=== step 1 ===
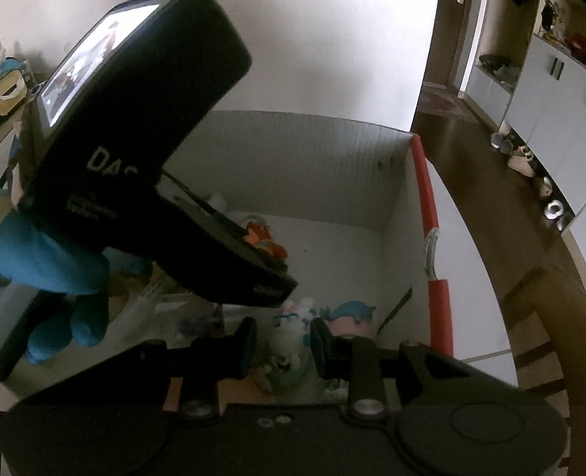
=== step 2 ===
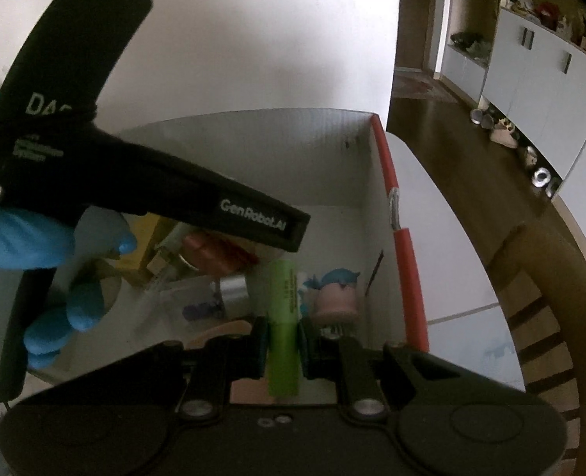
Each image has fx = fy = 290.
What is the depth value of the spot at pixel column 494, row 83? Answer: 58.2 in
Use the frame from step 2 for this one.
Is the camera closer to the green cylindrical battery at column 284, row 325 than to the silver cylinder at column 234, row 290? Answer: yes
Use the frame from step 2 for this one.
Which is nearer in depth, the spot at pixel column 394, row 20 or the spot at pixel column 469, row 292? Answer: the spot at pixel column 469, row 292
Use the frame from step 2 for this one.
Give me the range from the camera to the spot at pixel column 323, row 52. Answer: 32.7 in
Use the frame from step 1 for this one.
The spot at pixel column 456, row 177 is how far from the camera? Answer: 56.8 in
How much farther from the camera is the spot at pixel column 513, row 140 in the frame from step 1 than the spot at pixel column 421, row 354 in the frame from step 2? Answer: 60.5 in
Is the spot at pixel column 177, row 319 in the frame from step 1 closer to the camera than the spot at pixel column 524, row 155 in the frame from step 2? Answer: yes
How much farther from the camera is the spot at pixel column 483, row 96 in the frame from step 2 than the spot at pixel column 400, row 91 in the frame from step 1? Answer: 30.3 in
